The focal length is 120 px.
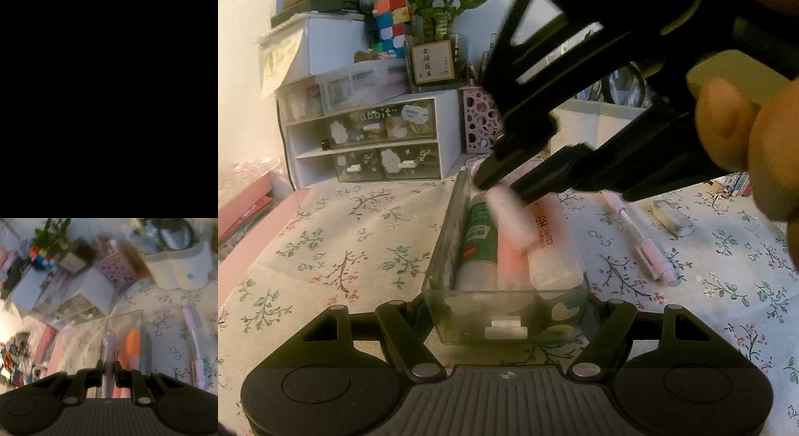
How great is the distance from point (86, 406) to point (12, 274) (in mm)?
357

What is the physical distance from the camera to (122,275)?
11.71 inches

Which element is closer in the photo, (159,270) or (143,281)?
(159,270)

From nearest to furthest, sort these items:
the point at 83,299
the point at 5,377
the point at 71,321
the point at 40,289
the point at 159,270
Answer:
the point at 159,270
the point at 83,299
the point at 40,289
the point at 71,321
the point at 5,377

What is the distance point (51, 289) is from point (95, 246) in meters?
0.155

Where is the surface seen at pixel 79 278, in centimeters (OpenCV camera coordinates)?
(-7.3, -12.1, 28.8)

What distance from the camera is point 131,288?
26.9cm

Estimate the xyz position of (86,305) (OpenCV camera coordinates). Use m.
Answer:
(-0.051, -0.047, 0.273)

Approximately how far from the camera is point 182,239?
132mm

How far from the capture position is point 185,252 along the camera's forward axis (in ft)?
0.421

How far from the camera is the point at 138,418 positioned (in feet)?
0.136

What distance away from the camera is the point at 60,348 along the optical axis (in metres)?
0.372

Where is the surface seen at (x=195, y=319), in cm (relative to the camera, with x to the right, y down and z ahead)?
(13.8, -1.4, 16.4)

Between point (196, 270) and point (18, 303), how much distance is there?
36.4 cm

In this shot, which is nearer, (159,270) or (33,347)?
(159,270)

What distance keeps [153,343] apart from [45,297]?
0.789 feet

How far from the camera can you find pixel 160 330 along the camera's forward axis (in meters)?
0.198

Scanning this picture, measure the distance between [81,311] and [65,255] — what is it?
14.5 cm

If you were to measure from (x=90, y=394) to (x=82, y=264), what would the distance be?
0.285 metres

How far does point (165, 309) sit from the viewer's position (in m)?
0.212

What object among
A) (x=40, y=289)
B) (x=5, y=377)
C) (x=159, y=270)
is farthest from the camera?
(x=5, y=377)

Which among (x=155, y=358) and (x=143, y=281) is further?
(x=143, y=281)

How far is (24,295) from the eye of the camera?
0.249 m
